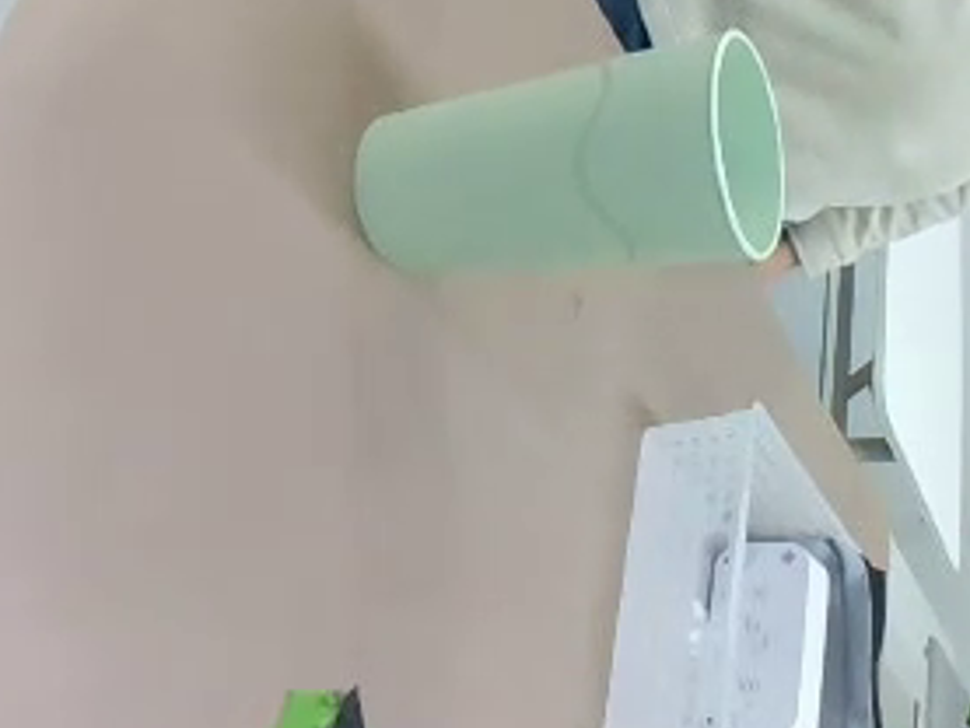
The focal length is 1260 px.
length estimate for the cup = 174 mm
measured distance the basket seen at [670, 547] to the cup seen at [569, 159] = 324 mm
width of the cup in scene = 75 mm
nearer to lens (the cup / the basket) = the cup
